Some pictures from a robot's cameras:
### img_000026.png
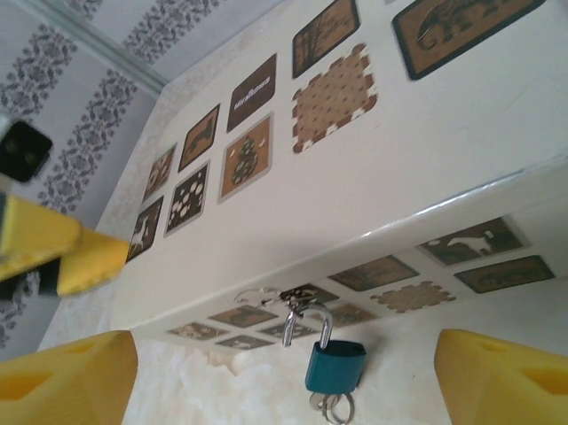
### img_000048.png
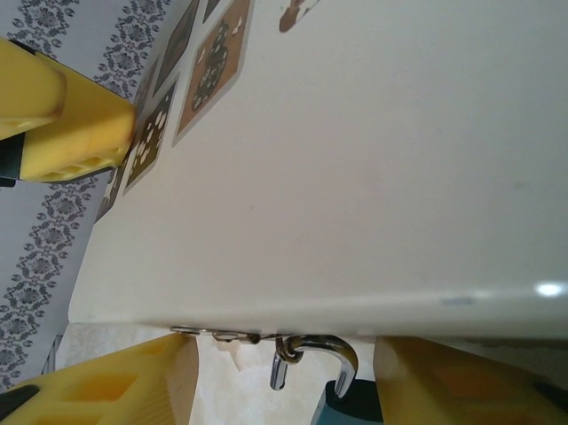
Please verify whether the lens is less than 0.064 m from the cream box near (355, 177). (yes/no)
yes
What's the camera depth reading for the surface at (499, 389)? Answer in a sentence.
Seen from the camera, the surface at (499, 389) lies at a depth of 0.063 m.
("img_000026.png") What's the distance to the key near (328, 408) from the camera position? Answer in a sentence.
The key near (328, 408) appears at a camera distance of 0.179 m.
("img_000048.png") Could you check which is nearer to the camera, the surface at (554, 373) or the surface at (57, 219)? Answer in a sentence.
Looking at the surface at (554, 373) and the surface at (57, 219), what sits nearer the lens is the surface at (554, 373).
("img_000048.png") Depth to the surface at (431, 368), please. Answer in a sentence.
Seen from the camera, the surface at (431, 368) lies at a depth of 0.070 m.
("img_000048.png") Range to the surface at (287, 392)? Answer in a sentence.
From the look of it, the surface at (287, 392) is 0.150 m from the camera.
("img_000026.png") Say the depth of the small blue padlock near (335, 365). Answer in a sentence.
The estimated depth of the small blue padlock near (335, 365) from the camera is 0.157 m.
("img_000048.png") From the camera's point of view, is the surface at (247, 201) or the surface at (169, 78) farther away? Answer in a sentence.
Of the surface at (169, 78) and the surface at (247, 201), the camera is farther from the surface at (169, 78).
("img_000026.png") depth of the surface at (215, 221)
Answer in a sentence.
Along the camera's viewing axis, the surface at (215, 221) is 0.165 m out.
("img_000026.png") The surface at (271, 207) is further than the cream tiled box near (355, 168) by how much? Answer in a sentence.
Relative to the cream tiled box near (355, 168), the surface at (271, 207) is further back by 0.024 m.
